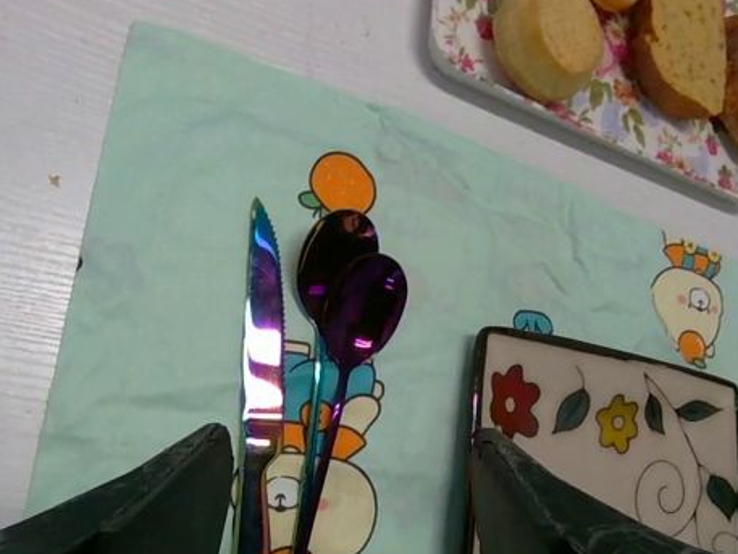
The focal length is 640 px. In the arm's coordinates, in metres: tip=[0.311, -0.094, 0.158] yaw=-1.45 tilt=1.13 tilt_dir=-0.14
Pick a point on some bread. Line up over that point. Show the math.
Bread: at (548, 33)
Going straight down, the gripper lands at: (202, 459)
Offset right in the picture ≈ 0.159 m
Offset up in the picture ≈ 0.229 m
Picture right, in the arm's axes = (cos(yaw), sin(yaw)) = (cos(-1.45), sin(-1.45)) = (0.121, -0.993)
Picture up, in the arm's axes = (-sin(yaw), cos(yaw)) = (0.993, 0.121)
Move = offset right * picture right + offset up * picture up = 0.159 * (0.121, -0.993) + 0.229 * (0.993, 0.121) = (0.247, -0.130) m
Target = tip + move = (0.311, -0.094) + (0.247, -0.130) = (0.558, -0.224) m
Length of the move = sqrt(0.247^2 + (-0.130)^2) = 0.279 m
Lined up to begin with (within 0.02 m)? 0.279 >= 0.02, so no
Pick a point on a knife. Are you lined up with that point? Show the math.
Knife: at (264, 307)
Going straight down, the gripper lands at: (202, 459)
Offset right in the picture ≈ 0.024 m
Offset up in the picture ≈ 0.070 m
Picture right, in the arm's axes = (cos(yaw), sin(yaw)) = (cos(-1.45), sin(-1.45)) = (0.121, -0.993)
Picture up, in the arm's axes = (-sin(yaw), cos(yaw)) = (0.993, 0.121)
Move = offset right * picture right + offset up * picture up = 0.024 * (0.121, -0.993) + 0.070 * (0.993, 0.121) = (0.072, -0.015) m
Target = tip + move = (0.311, -0.094) + (0.072, -0.015) = (0.383, -0.109) m
Length of the move = sqrt(0.072^2 + (-0.015)^2) = 0.074 m
Lined up (within 0.02 m)? 0.074 >= 0.02, so no
